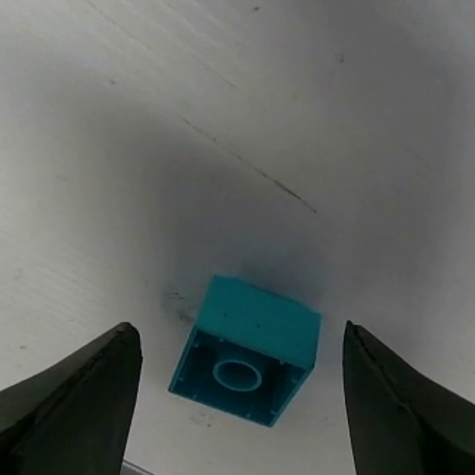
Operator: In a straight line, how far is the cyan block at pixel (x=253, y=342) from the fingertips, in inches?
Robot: 0.5in in a straight line.
